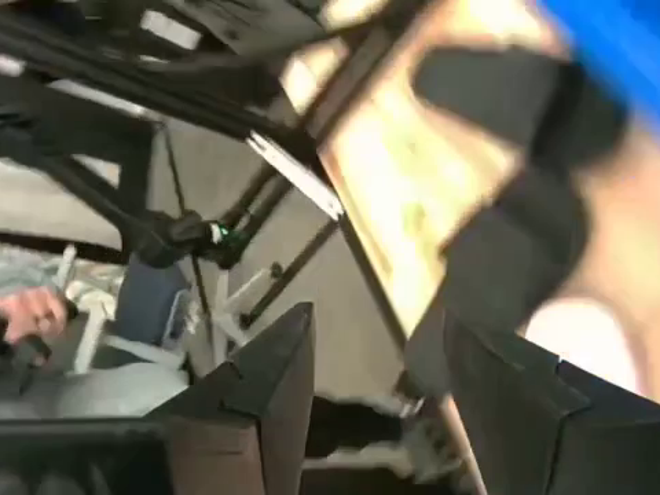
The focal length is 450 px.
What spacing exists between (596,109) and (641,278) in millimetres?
142

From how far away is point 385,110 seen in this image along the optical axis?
588 mm

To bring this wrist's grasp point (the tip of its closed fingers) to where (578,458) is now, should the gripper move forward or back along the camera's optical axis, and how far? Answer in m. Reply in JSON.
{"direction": "back", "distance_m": 0.053}

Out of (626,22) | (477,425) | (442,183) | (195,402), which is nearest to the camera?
(195,402)

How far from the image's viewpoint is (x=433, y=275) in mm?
479

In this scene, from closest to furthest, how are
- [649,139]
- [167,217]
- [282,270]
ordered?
[649,139]
[167,217]
[282,270]

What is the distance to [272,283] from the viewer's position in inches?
84.42

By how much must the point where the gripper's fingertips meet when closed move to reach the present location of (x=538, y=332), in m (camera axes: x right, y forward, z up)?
(0.154, 0.249, -0.051)

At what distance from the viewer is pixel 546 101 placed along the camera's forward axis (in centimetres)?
36.8

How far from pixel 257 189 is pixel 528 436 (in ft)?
2.41

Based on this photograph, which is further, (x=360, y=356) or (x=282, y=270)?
(x=282, y=270)

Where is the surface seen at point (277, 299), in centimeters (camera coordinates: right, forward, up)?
(-25.1, 216.2, -24.5)

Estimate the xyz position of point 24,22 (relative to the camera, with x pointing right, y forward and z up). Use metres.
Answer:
(-0.286, 0.427, 0.210)

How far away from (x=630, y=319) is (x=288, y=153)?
444 mm

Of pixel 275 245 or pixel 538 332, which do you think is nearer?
pixel 538 332

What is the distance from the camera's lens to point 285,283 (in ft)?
7.02

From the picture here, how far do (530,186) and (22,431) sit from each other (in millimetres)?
414

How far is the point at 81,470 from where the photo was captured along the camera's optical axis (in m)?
0.04

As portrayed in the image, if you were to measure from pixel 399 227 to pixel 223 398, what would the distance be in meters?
0.48

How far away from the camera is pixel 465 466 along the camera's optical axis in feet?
1.33

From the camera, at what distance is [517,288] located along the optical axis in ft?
1.16

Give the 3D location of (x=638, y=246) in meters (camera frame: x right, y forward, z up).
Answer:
(0.240, 0.338, 0.001)

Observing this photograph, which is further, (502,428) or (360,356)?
(360,356)

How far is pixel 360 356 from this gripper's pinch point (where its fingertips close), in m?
1.64

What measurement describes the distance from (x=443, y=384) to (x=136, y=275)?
176.7 centimetres

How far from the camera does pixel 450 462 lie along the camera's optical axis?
0.40m

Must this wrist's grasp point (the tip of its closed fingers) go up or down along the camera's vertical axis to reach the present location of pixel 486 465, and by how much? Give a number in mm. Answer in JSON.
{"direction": "down", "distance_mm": 23}
